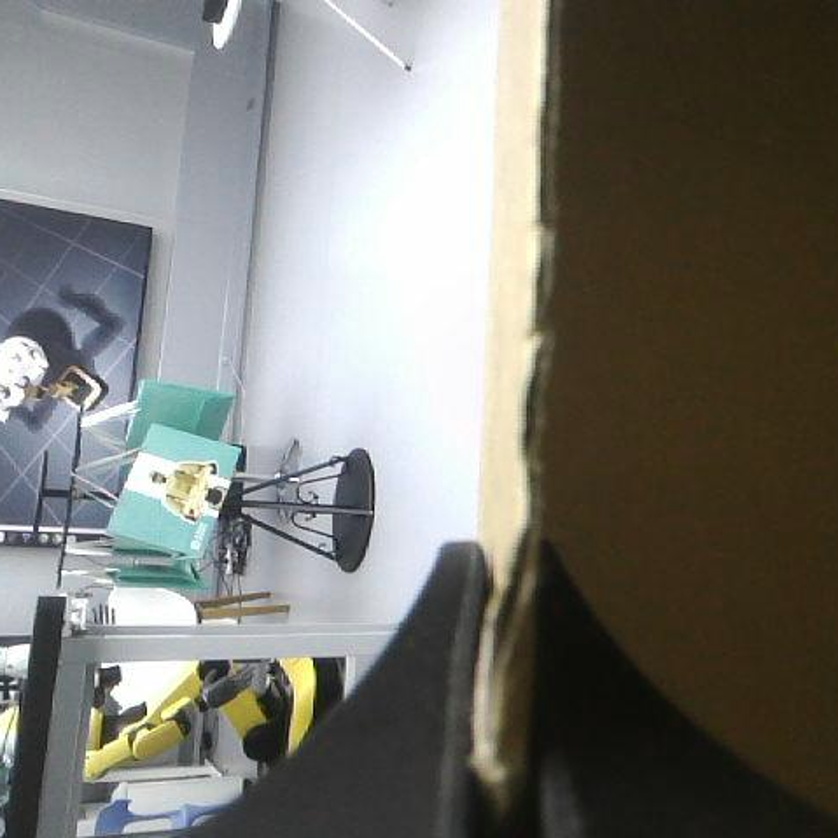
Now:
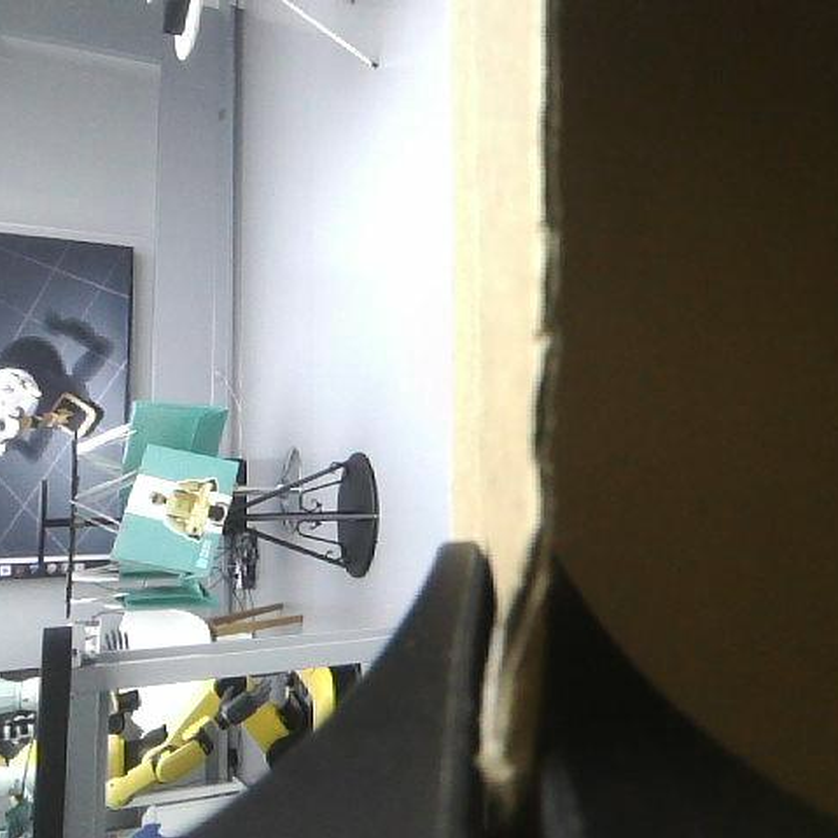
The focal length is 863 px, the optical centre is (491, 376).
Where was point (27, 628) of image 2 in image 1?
[14, 596]
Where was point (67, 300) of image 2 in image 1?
[82, 274]
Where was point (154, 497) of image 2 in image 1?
[154, 476]
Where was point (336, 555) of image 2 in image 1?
[329, 548]
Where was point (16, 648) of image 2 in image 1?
[2, 614]
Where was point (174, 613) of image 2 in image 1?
[162, 592]
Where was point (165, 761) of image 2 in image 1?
[142, 739]
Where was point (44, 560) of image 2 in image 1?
[38, 530]
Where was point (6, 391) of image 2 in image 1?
[14, 359]
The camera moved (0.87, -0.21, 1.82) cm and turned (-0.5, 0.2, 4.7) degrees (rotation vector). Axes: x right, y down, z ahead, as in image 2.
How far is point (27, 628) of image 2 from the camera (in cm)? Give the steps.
In image 1: (14, 596)
Lens distortion: small
With the camera's turn undone = (14, 596) rotated by (0.5, -0.2, -4.7) degrees = (31, 627)
Disparity in x = 31 - 27 = 4 px, too small to triangulate
Depth by eye ≈ 378.8 cm
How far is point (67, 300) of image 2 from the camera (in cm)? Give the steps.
In image 1: (82, 274)
Lens distortion: small
With the camera's turn undone = (82, 274) rotated by (0.5, -0.2, -4.7) degrees = (71, 300)
Disparity in x = 71 - 67 = 4 px, too small to triangulate
Depth by eye ≈ 399.6 cm
